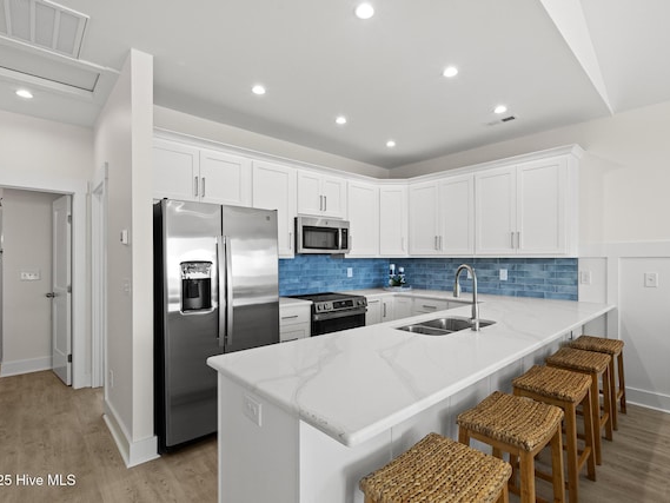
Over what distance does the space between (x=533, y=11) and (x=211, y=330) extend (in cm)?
273

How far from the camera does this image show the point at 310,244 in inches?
148

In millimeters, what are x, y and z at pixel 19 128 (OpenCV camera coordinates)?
(-2917, -1134, 3406)

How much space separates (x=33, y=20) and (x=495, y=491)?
123 inches

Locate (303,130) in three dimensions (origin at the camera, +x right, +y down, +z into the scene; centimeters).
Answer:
(-32, -124, 368)

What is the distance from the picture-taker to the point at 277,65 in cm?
247

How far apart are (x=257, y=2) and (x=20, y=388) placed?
167 inches

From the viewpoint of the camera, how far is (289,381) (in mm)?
1256

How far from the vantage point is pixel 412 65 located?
7.94 ft

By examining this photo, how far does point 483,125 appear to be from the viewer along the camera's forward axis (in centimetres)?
350

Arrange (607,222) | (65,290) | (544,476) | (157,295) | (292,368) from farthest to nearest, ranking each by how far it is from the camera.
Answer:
(65,290) > (607,222) > (157,295) > (544,476) > (292,368)

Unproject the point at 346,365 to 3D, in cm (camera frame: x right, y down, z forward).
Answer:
(5, 46, 143)

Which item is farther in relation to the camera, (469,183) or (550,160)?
(469,183)

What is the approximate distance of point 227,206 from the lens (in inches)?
106

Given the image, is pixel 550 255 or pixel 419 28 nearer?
pixel 419 28

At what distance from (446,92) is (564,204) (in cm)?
150

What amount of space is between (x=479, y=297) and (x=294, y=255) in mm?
2042

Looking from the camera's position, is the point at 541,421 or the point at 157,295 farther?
the point at 157,295

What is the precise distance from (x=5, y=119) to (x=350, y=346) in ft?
12.6

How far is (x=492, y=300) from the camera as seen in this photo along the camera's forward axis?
3463 mm

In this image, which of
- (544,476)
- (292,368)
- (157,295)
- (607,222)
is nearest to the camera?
(292,368)

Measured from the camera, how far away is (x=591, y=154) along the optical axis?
3.32 meters

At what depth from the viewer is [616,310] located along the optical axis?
3168mm
